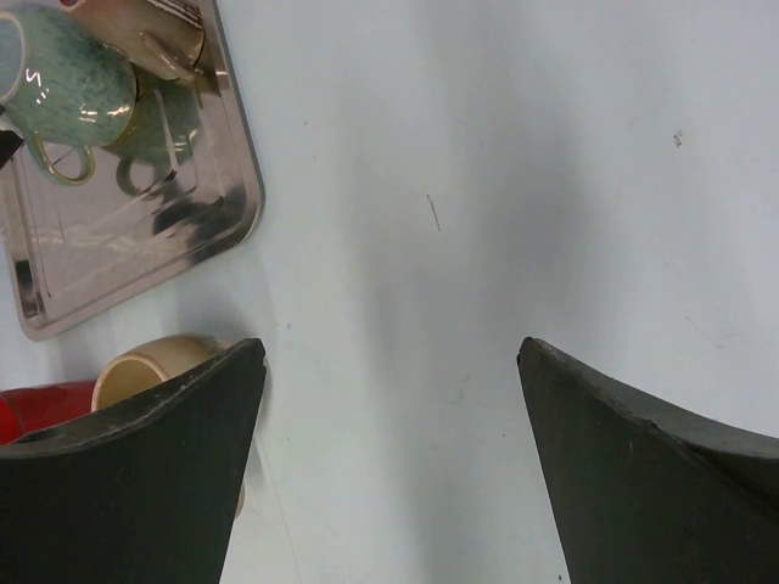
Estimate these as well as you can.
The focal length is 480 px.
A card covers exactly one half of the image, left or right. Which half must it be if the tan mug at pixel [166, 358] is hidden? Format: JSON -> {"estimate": "left"}
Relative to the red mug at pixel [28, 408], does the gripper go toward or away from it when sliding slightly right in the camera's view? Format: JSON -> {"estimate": "away from"}
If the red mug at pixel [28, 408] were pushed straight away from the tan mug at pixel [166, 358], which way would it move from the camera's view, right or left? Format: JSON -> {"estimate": "left"}
